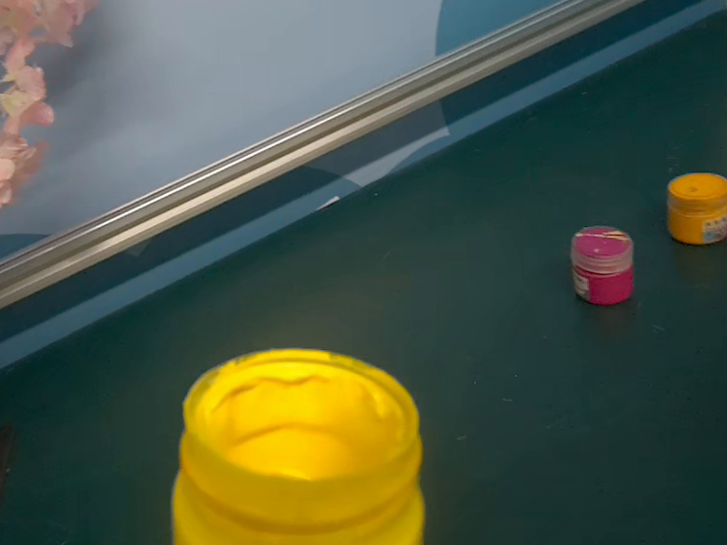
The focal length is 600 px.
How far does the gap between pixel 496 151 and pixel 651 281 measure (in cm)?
21.8

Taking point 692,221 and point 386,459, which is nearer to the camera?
point 386,459

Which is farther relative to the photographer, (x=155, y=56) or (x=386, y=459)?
(x=155, y=56)

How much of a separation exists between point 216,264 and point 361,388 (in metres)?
0.482

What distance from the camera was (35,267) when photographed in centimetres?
47.1

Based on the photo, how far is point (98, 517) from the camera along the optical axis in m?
0.341

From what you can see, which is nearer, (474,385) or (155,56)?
(474,385)

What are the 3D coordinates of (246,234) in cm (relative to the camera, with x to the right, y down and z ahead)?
(-11.8, -3.5, 57.5)

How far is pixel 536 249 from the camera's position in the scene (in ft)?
1.446

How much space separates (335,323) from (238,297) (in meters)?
0.100

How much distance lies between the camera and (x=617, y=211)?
0.456 metres

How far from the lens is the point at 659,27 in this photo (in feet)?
2.251

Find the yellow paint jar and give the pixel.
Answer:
(300, 521)

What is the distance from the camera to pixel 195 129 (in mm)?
537

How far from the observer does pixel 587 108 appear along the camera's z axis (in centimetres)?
59.3

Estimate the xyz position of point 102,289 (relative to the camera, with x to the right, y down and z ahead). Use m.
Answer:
(-0.244, 0.015, 0.529)

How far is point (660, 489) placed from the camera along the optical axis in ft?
0.953

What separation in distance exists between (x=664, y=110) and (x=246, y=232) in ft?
1.287
